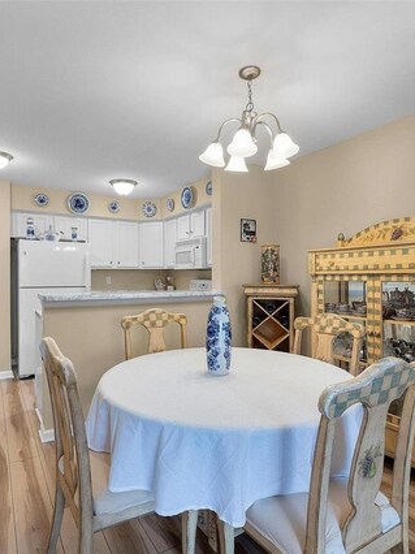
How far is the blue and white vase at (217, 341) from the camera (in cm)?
172.5
